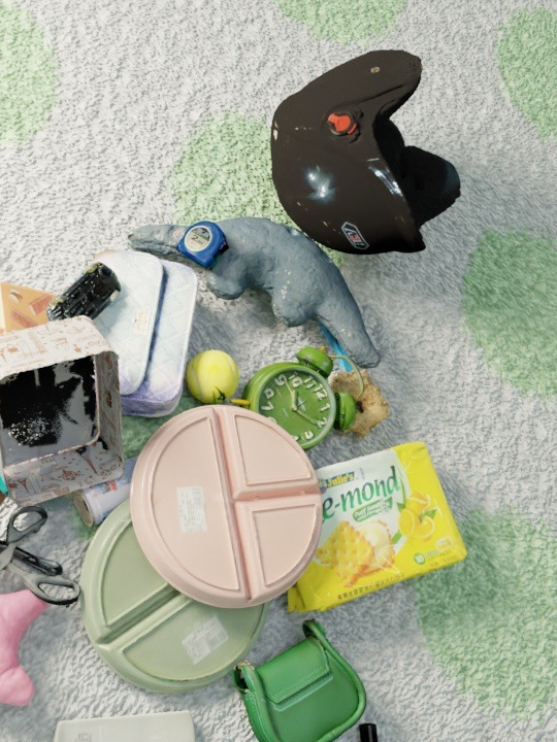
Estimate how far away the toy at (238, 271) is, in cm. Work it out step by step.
Edges: (128, 236), (380, 357)
Real span ≈ 35.5 cm
Span in pixels = sqrt((380 - 128)^2 + (357 - 236)^2) = 280 px
Focal length ≈ 950 px
Distance = focal length * real span / span in pixels = 950 * 35.5 / 280 = 120.4 cm
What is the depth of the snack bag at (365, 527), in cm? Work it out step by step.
Edges: (287, 602), (463, 538)
Real span ≈ 22.5 cm
Span in pixels = sqrt((463 - 287)^2 + (602 - 538)^2) = 187 px
Distance = focal length * real span / span in pixels = 950 * 22.5 / 187 = 114.3 cm
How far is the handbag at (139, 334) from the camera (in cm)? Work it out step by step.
Edges: (147, 253), (144, 417)
Real span ≈ 19.5 cm
Span in pixels = sqrt((147 - 144)^2 + (417 - 253)^2) = 164 px
Distance = focal length * real span / span in pixels = 950 * 19.5 / 164 = 113.0 cm
